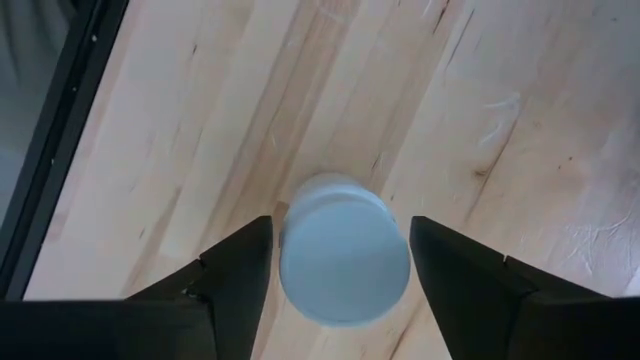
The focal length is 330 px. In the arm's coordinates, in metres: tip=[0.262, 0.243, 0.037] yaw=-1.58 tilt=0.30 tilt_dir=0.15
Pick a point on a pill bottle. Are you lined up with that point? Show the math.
Pill bottle: pixel (344, 249)
Where the gripper would land: (348, 233)
Offset right in the image ≈ -0.002 m
Offset up in the image ≈ 0.002 m
Image right, in the arm's axes = (cos(yaw), sin(yaw)) = (cos(-1.58), sin(-1.58)) = (-0.009, -1.000)
Image up, in the arm's axes = (-sin(yaw), cos(yaw)) = (1.000, -0.009)
Move = offset right × image right + offset up × image up = -0.002 × (-0.009, -1.000) + 0.002 × (1.000, -0.009) = (0.002, 0.002) m
Goal = tip + move = (0.262, 0.243) + (0.002, 0.002) = (0.264, 0.245) m
Distance to move = √(0.002² + 0.002²) = 0.003 m
Lined up (within 0.02 m)? 0.003 < 0.02, so yes
